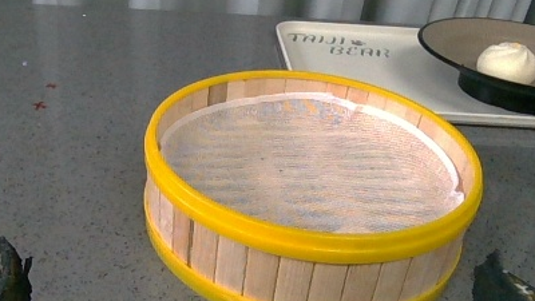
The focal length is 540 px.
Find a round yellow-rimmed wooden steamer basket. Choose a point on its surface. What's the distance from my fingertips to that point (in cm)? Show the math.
Where the fingertips would meet: at (245, 282), depth ≈ 10.2 cm
Round yellow-rimmed wooden steamer basket: at (284, 276), depth ≈ 28.2 cm
Ahead = object depth - fingertip depth = 28.2 - 10.2 = 18.0 cm
Right of the fingertips ≈ 3.6 cm
Down from the fingertips ≈ 3.5 cm
Total distance = √(ahead² + right² + down²) = √(18.0² + 3.6² + 3.5²) = 18.7 cm
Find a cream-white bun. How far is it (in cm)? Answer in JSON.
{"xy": [507, 60], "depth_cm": 54.5}
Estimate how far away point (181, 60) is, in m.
0.64
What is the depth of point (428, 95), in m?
0.58
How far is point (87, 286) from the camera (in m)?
0.32
